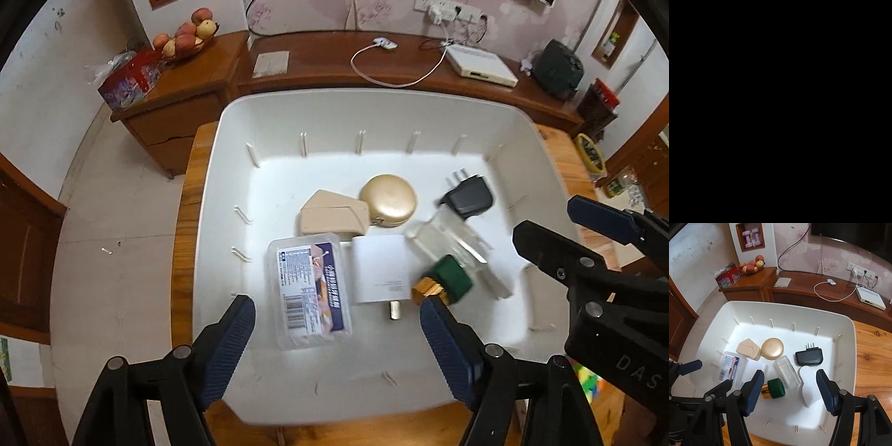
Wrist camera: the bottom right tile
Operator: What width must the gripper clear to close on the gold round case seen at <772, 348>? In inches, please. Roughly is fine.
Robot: Roughly 2 inches.
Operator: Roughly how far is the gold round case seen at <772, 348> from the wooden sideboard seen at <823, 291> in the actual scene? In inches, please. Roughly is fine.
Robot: Best guess: 31 inches.
